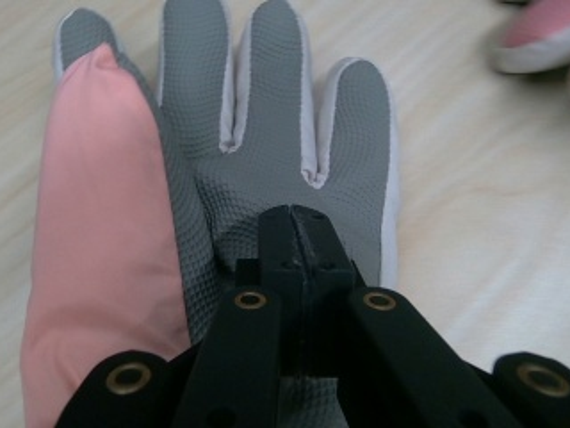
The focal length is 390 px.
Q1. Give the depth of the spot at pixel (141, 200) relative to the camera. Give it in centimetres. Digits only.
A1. 10.6

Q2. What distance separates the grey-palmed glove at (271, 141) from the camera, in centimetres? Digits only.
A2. 12.4

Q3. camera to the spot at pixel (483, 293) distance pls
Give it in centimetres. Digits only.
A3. 13.4

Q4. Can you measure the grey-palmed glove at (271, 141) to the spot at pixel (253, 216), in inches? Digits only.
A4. 1.1

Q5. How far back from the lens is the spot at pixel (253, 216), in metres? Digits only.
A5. 0.108

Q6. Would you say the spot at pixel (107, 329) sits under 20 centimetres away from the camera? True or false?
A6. true

